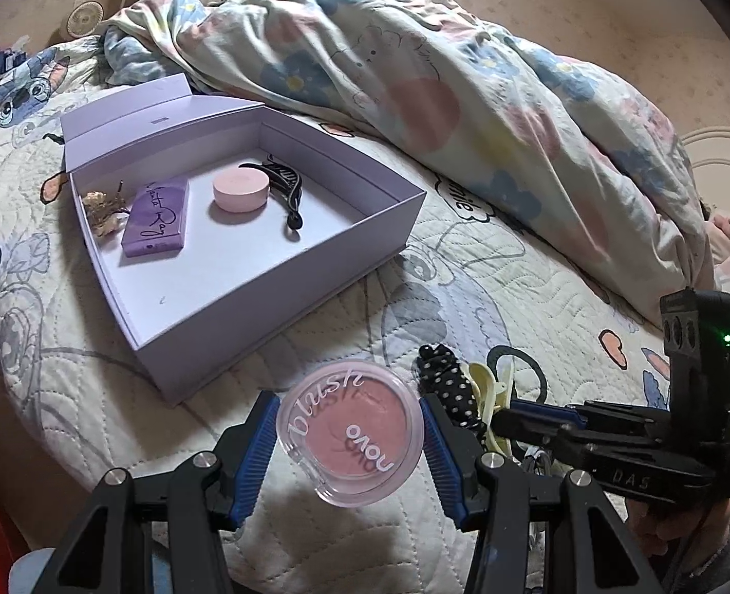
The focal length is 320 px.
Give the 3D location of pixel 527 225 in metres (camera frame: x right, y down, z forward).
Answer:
(0.238, -0.107, 0.411)

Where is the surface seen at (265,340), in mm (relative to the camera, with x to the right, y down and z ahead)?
(-60, 26, 182)

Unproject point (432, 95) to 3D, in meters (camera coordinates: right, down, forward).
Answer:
(0.098, -0.284, 0.373)

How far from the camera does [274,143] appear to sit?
0.313m

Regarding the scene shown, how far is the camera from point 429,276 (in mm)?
278

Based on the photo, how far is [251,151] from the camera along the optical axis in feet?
1.051

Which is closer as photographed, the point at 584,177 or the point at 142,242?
the point at 142,242

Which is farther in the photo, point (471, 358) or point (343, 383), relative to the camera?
point (471, 358)

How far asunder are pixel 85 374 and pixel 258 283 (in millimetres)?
120

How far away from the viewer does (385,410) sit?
106 millimetres

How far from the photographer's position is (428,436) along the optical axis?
0.099 meters

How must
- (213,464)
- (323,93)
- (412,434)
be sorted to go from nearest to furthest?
(213,464) < (412,434) < (323,93)

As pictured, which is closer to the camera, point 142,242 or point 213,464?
point 213,464

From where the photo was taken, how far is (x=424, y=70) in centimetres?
36.1

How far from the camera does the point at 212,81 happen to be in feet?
1.418

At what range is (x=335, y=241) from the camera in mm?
176

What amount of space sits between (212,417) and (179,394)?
23 mm

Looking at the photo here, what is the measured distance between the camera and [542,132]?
35.8 cm

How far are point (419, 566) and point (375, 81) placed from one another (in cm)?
53.9

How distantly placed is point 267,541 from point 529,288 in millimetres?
344

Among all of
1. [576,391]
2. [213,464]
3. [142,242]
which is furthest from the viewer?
[576,391]

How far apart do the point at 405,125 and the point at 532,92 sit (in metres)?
0.221

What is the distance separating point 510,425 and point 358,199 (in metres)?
0.221
